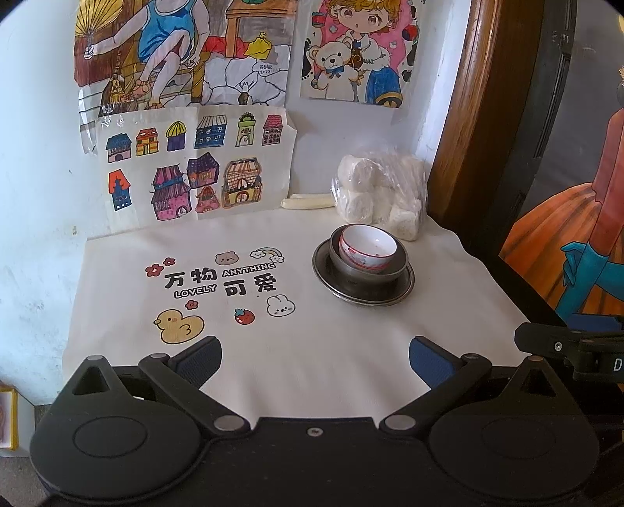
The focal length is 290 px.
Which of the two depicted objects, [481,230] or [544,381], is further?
[481,230]

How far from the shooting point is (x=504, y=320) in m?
0.450

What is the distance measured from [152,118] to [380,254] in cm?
44.4

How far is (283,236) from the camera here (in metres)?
0.554

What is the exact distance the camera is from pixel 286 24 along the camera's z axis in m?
0.374

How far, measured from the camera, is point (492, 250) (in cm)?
78.6

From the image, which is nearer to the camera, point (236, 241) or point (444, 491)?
point (444, 491)

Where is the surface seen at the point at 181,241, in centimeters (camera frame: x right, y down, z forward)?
(-24.7, -5.0, 50.0)

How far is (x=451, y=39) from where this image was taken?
18.33 inches

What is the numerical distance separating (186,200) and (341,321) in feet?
1.230

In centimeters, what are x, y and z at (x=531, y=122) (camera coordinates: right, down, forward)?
(57.3, -38.5, 53.9)

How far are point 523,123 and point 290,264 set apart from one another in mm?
713

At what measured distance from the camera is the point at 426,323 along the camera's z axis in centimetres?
42.6

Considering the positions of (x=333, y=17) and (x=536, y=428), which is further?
(x=333, y=17)

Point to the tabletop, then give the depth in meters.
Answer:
[351,351], 0.374 meters

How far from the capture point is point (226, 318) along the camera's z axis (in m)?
0.388

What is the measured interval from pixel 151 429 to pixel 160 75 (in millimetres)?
508

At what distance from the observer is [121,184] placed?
0.435 m
